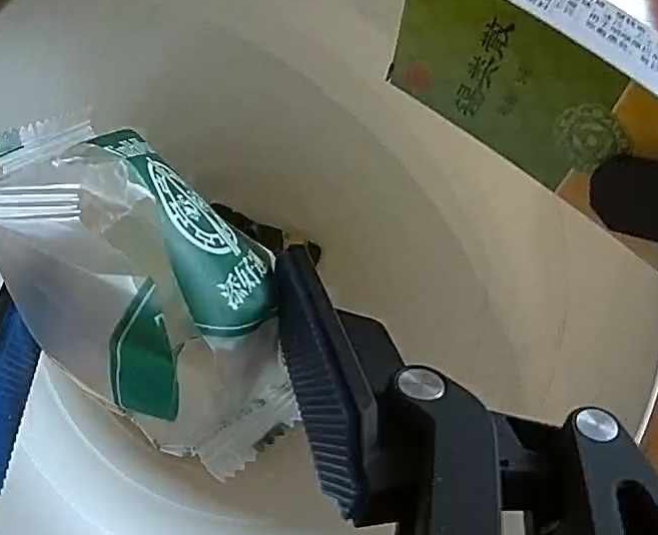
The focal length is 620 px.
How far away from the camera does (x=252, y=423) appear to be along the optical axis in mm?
117

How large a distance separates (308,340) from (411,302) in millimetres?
272

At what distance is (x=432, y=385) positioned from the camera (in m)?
0.09

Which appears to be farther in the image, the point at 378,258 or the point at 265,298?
the point at 378,258

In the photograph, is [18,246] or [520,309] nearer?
[18,246]

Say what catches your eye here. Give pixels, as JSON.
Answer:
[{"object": "white bin", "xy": [512, 520]}]

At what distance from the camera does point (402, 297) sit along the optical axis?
37.6cm

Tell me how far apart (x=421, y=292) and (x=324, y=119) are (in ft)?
0.38

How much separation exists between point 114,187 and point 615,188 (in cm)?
10.3

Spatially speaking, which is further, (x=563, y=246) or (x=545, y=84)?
(x=563, y=246)

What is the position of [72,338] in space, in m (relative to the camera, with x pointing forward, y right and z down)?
(0.092, -0.040, 0.012)

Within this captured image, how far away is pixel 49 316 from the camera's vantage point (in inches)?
3.62

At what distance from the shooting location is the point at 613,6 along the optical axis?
0.395 feet

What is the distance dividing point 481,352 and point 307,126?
0.16 meters

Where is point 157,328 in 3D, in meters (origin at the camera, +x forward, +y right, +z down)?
(0.096, -0.027, 0.010)

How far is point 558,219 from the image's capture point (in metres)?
0.28

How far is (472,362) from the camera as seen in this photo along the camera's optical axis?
0.32m

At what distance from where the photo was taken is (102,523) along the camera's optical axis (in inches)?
7.77
